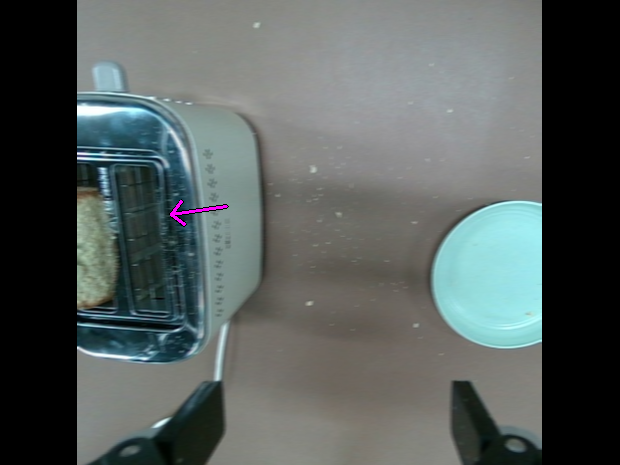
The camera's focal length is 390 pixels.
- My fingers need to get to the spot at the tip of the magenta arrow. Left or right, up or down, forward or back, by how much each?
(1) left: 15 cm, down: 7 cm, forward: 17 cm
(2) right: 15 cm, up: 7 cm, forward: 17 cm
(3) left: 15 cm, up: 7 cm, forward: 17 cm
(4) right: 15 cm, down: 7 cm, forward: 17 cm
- (3)
